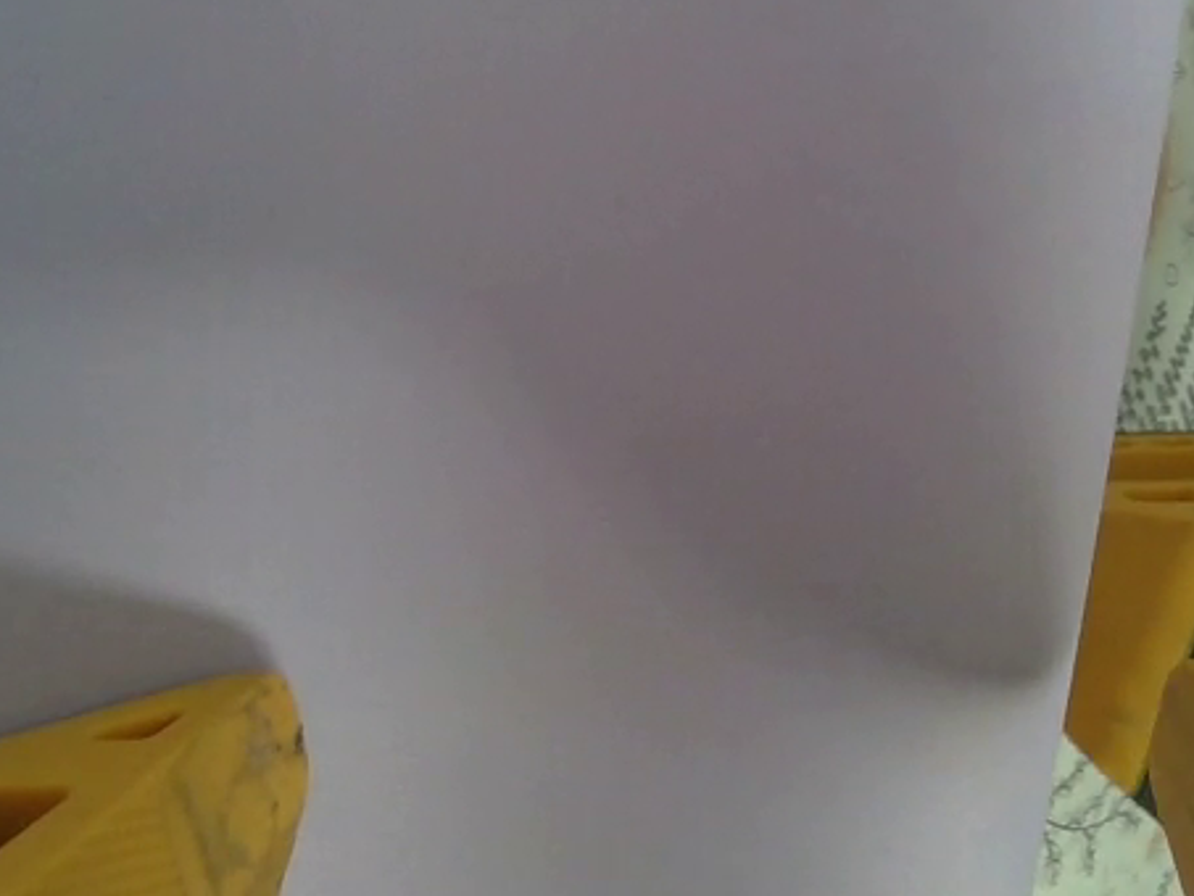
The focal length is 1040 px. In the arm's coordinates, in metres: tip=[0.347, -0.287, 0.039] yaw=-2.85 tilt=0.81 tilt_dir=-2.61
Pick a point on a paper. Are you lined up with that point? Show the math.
Paper: at (507, 238)
Spot straight below the gripper: (577, 631)
Error right in the image ≈ -0.001 m
Error up in the image ≈ 0.041 m
Image right, in the arm's axes = (cos(yaw), sin(yaw)) = (cos(-2.85), sin(-2.85)) = (-0.958, -0.287)
Image up, in the arm's axes = (-sin(yaw), cos(yaw)) = (0.287, -0.958)
Move = error right * image right + error up * image up = -0.001 * (-0.958, -0.287) + 0.041 * (0.287, -0.958) = (0.013, -0.039) m
New position = tip + move = (0.347, -0.287) + (0.013, -0.039) = (0.360, -0.326) m
Distance to move = sqrt(0.013^2 + (-0.039)^2) = 0.041 m
Lined up (within 0.02 m)? 0.041 >= 0.02, so no
